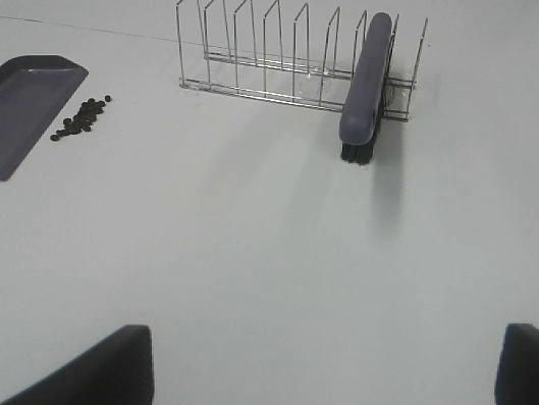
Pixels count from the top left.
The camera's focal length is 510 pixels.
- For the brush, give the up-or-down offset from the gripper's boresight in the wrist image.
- Around 2.3cm up, I think.
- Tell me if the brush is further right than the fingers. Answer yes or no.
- yes
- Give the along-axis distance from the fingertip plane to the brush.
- Roughly 39.5cm ahead of the tips.
